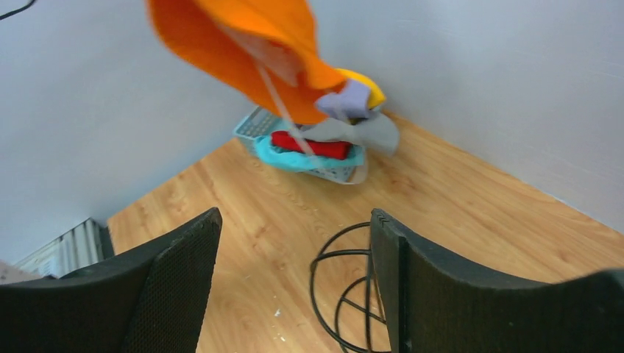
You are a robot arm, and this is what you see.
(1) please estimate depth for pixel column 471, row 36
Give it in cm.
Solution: Approximately 48.0 centimetres.
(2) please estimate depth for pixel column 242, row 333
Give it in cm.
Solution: Approximately 51.4 centimetres.
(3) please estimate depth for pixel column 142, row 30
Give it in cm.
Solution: Approximately 64.8 centimetres.
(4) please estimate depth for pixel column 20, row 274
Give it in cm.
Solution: Approximately 47.2 centimetres.
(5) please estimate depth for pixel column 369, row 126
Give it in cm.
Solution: Approximately 56.4 centimetres.
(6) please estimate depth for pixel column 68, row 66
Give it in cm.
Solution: Approximately 60.9 centimetres.
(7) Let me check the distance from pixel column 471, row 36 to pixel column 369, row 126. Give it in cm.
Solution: My estimate is 20.8 centimetres.
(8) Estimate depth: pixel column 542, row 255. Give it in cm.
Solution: 47.6 centimetres from the camera.
